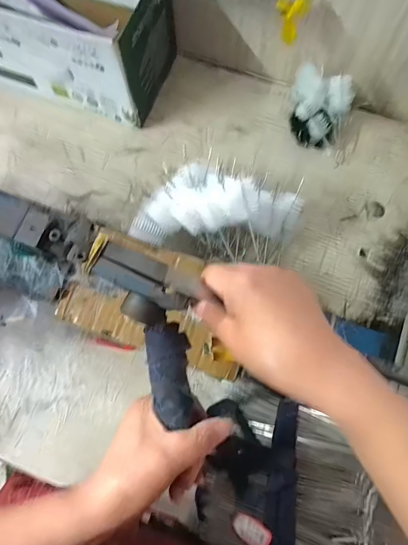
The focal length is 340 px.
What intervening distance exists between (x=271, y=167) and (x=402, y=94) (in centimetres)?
20.3

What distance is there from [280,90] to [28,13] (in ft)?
1.093

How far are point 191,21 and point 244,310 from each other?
0.471 meters

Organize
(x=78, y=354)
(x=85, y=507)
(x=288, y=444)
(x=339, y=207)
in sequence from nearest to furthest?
1. (x=85, y=507)
2. (x=288, y=444)
3. (x=78, y=354)
4. (x=339, y=207)

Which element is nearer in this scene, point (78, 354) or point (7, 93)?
point (78, 354)

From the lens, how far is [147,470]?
0.259 m

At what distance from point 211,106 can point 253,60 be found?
0.089 m

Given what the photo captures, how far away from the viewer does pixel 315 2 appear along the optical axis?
0.410 metres

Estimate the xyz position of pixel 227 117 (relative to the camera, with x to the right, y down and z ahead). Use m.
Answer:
(0.035, -0.228, 0.507)

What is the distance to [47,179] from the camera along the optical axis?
48.3 centimetres

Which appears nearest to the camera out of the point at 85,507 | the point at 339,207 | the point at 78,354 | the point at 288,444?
the point at 85,507

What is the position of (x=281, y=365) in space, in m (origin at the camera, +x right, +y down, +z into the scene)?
(0.048, 0.057, 0.212)

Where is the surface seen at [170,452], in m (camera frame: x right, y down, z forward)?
(-0.026, 0.138, 0.264)

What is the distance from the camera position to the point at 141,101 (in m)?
0.470

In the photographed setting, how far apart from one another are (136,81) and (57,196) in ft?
0.605

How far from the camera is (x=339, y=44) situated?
1.447ft

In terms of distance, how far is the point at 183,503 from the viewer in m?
0.387

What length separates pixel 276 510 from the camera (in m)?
0.327

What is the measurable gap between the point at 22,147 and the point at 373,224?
1.651 feet

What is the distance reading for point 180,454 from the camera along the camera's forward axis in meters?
0.263

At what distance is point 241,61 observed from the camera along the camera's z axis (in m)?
0.517

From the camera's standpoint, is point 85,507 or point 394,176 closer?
point 85,507

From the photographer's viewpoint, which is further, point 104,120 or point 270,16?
point 104,120
